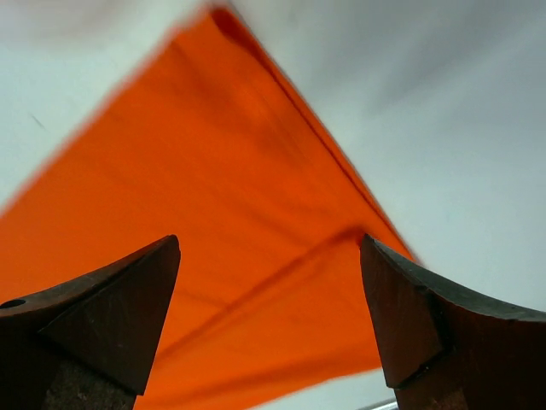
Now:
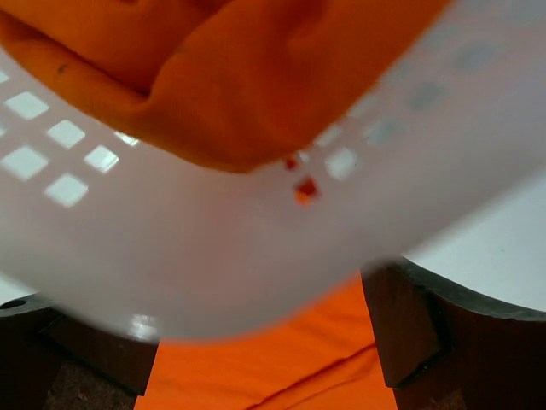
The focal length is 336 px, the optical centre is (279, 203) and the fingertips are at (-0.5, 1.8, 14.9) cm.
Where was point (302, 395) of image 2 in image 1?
[264, 301]
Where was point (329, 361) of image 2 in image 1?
[287, 261]
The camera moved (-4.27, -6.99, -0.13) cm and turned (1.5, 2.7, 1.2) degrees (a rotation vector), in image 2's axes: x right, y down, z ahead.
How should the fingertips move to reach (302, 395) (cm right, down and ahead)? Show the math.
Match in image 1: (264, 301)
Lens distortion: small
Corrected for the turn = (264, 301) rotated by (-1.5, -2.7, -1.2) degrees = (250, 311)
Shift in y = 311 - 395 = -84 px
Pixels from centre = 311 - 203 = 108 px
Depth = (focal length × move down - pixels from centre × move ahead) / shift = (336 × (-6.99) - 108 × (-0.13)) / (-84) = (-2348.64 - (-14.04)) / (-84) = -2334.6 / (-84) = 27.8 cm
Right of the camera ≈ 1.9 cm
Down from the camera ≈ 16.0 cm
From the fingertips = (right, down, depth) - fingertips = (1.9, 16.0, 27.8) - (-0.5, 1.8, 14.9) = (2.4, 14.2, 12.9) cm
If I closed now, would that point be between the fingertips? no
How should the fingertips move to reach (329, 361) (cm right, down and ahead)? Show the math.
Match in image 1: (287, 261)
Lens distortion: small
Corrected for the turn = (287, 261) rotated by (-1.5, -2.7, -1.2) degrees = (272, 270)
Shift in y = 270 - 361 = -91 px
Pixels from centre = 270 - 203 = 67 px
Depth = (focal length × move down - pixels from centre × move ahead) / shift = (336 × (-6.99) - 67 × (-0.13)) / (-91) = (-2348.64 - (-8.71)) / (-91) = -2339.93 / (-91) = 25.7 cm
Right of the camera = (x - centre x) × depth / focal length = (329 - 279) × 25.7 / 336 = 3.8 cm
Down from the camera = (y - centre y) × depth / focal length = (361 - 203) × 25.7 / 336 = 12.1 cm
From the fingertips = (right, down, depth) - fingertips = (3.8, 12.1, 25.7) - (-0.5, 1.8, 14.9) = (4.3, 10.3, 10.8) cm
If I closed now, would that point be between the fingertips? no
